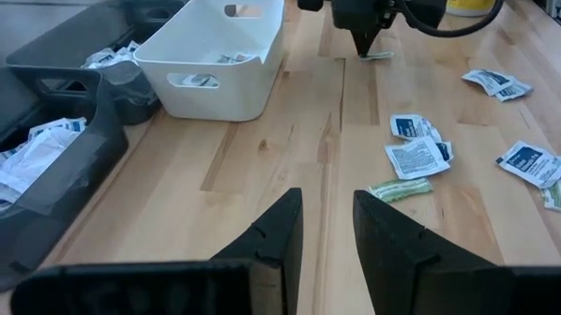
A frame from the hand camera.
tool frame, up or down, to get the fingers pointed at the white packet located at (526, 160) Down.
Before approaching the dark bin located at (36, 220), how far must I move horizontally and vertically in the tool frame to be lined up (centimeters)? Left by 22.3 cm / down by 8.0 cm.
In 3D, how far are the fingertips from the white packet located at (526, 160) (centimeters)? 28.7 cm.
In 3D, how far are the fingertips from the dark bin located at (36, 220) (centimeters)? 26.0 cm.
